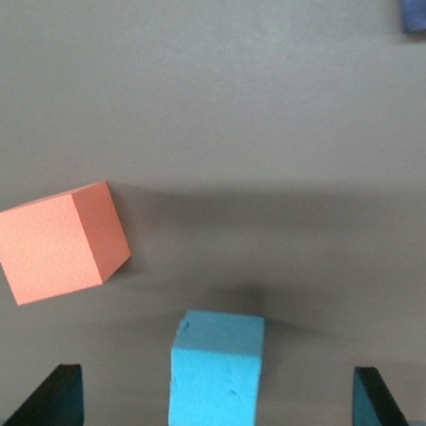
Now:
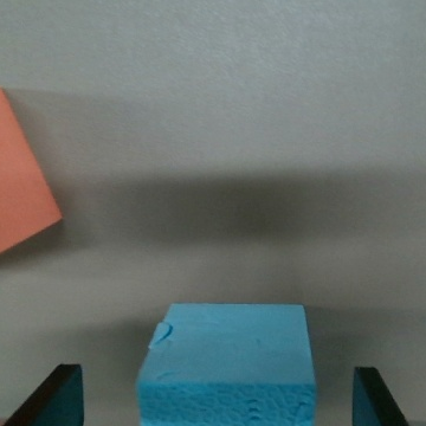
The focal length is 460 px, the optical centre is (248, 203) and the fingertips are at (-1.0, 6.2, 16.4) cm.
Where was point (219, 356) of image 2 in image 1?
[213, 340]
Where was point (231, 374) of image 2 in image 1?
[219, 349]
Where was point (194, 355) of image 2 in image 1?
[200, 339]
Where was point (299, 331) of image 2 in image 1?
[258, 331]
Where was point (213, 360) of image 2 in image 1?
[210, 342]
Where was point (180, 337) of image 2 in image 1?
[193, 329]
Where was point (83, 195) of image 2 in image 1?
[144, 242]
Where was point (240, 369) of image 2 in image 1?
[224, 347]
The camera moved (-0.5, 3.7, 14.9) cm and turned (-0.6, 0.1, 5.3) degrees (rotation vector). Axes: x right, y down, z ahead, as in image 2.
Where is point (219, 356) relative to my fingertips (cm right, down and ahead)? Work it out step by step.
Match in image 1: (213, 340)
Lens distortion: small
Without the rotation = (213, 340) rotated by (0.6, -0.1, -5.3) degrees = (225, 337)
Shift in y = 337 - 356 = -19 px
Pixels from centre = 337 - 203 = 134 px
Depth = (focal length * move down - pixels from centre * move ahead) / shift = (460 * 3.7 - 134 * 14.9) / (-19) = (1702 - 1996.6) / (-19) = -294.6 / (-19) = 15.5 cm
Right of the camera = (x - centre x) * depth / focal length = (219 - 248) * 15.5 / 460 = -1.0 cm
Down from the camera = (y - centre y) * depth / focal length = (356 - 203) * 15.5 / 460 = 5.2 cm
Offset = (right, down, depth) - fingertips = (-1.0, 5.2, 15.5) - (-1.0, 6.2, 16.4) = (0.0, -1.0, -0.9) cm
Between the fingers? maybe
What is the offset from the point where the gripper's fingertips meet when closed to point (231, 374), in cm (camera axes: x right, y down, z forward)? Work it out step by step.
Match in image 1: (219, 349)
Lens distortion: small
Without the rotation = (219, 349) rotated by (0.6, -0.1, -5.3) degrees = (232, 346)
Shift in y = 346 - 374 = -28 px
Pixels from centre = 346 - 203 = 143 px
Depth = (focal length * move down - pixels from centre * move ahead) / shift = (460 * 3.7 - 143 * 14.9) / (-28) = (1702 - 2130.7) / (-28) = -428.7 / (-28) = 15.3 cm
Right of the camera = (x - centre x) * depth / focal length = (231 - 248) * 15.3 / 460 = -0.6 cm
Down from the camera = (y - centre y) * depth / focal length = (374 - 203) * 15.3 / 460 = 5.7 cm
Offset = (right, down, depth) - fingertips = (-0.6, 5.7, 15.3) - (-1.0, 6.2, 16.4) = (0.4, -0.5, -1.1) cm
Between the fingers? yes
